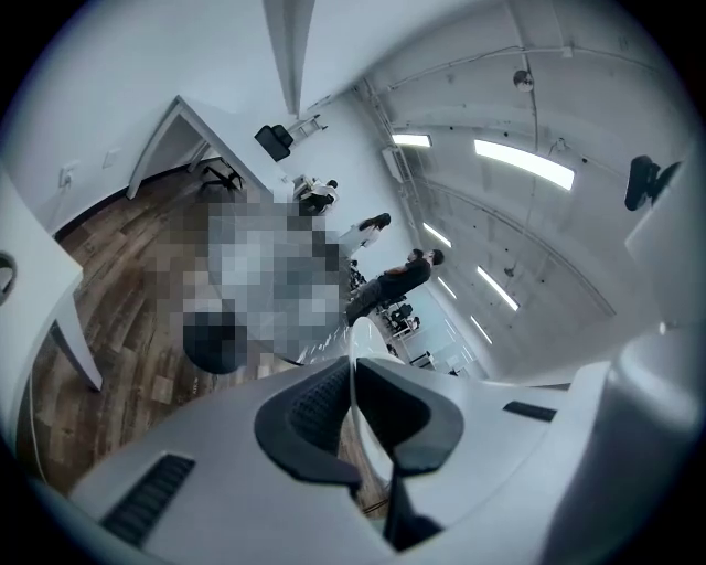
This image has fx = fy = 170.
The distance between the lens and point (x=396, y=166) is 3935mm.
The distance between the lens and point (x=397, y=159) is 3794mm.
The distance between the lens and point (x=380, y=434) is 78mm.
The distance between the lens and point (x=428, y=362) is 5710mm.
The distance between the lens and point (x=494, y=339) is 4949mm.
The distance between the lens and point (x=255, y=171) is 809mm.
